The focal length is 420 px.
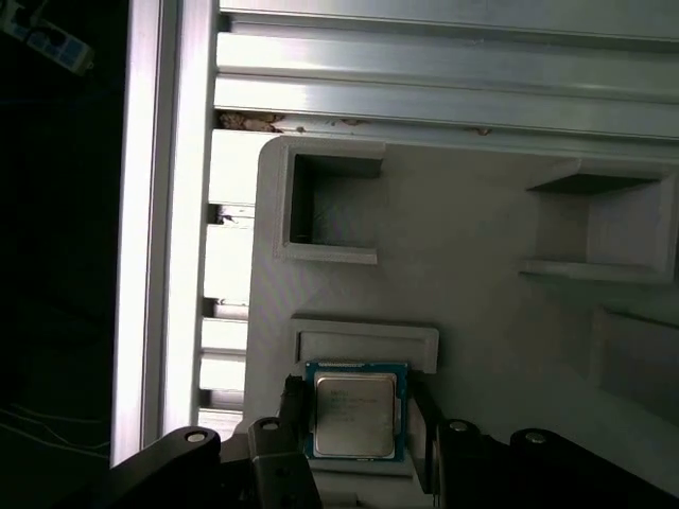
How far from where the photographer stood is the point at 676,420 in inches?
5.25

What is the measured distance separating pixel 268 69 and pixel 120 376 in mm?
146

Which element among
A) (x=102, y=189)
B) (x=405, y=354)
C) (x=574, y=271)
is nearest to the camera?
(x=574, y=271)

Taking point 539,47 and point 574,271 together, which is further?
point 539,47

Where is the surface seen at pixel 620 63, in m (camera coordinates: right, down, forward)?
(0.118, -0.083, 0.173)

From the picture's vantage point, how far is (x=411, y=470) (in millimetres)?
170

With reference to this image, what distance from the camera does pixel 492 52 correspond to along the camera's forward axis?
17.4cm

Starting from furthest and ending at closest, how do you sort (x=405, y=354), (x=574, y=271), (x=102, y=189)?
(x=102, y=189) → (x=405, y=354) → (x=574, y=271)

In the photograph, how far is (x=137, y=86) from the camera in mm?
175

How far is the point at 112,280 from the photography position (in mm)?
1015

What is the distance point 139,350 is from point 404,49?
6.70 inches

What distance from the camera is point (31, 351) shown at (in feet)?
3.387

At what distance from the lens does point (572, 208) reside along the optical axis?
167 millimetres

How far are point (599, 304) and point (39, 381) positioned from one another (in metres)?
1.247

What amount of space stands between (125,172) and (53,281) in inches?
40.86

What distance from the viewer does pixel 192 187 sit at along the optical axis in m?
0.178

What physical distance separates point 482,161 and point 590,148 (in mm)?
51

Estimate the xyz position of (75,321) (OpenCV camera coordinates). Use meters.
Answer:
(-0.643, 0.146, 1.024)

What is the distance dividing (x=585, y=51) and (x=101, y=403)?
119.1cm

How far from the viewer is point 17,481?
1.062m

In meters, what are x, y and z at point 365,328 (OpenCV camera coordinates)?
(0.011, 0.025, 0.161)

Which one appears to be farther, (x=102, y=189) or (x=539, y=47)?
(x=102, y=189)
